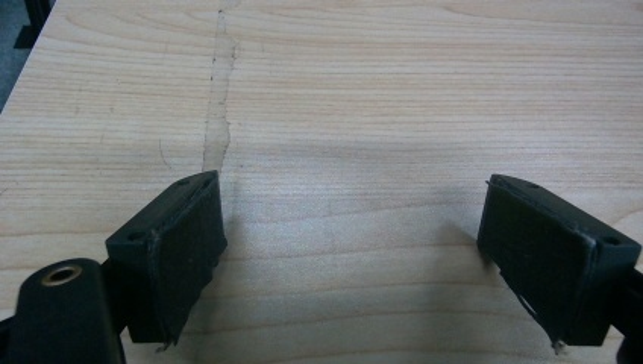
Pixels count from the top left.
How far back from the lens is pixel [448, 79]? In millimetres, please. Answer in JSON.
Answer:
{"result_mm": 166}
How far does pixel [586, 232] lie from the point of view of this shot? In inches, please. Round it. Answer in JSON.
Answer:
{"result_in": 3}
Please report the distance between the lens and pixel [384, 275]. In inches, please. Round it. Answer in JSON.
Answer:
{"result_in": 4}
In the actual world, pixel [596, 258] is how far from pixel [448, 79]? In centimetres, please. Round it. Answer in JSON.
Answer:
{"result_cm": 12}
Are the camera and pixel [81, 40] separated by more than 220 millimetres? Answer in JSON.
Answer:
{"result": false}
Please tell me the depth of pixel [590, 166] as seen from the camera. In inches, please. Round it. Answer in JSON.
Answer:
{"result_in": 6}
